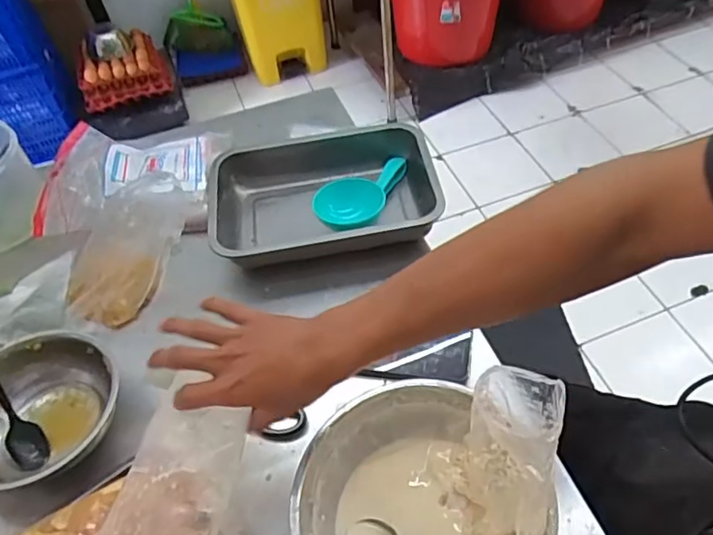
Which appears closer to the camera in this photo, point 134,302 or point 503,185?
point 134,302

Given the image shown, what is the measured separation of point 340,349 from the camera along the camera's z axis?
43.8 cm

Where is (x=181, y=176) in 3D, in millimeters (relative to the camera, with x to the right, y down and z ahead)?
(-256, -134, 874)

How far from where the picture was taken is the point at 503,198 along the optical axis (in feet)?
6.334

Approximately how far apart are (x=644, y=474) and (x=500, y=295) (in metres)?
0.306

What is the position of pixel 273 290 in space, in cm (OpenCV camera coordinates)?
(-10.8, 3.1, 77.0)

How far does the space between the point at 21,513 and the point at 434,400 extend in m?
0.443

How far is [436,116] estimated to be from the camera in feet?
7.005

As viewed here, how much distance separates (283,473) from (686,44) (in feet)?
7.883

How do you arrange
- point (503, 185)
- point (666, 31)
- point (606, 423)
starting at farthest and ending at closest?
point (666, 31) → point (503, 185) → point (606, 423)

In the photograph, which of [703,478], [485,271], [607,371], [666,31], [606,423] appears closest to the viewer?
[485,271]

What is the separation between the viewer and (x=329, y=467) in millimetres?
571

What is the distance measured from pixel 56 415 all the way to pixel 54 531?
19.5 cm

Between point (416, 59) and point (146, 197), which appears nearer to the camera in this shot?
point (146, 197)

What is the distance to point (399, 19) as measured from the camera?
7.018 ft

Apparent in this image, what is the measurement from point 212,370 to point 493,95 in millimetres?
1986

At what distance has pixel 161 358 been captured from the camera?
1.660 feet

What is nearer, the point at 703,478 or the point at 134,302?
the point at 703,478

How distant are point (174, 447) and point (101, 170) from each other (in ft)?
1.567

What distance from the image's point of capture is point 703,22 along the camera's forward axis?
226.7cm

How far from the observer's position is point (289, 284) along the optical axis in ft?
2.567

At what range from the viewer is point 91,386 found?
27.63 inches

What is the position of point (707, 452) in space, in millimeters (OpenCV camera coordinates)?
(309, 163, 491)
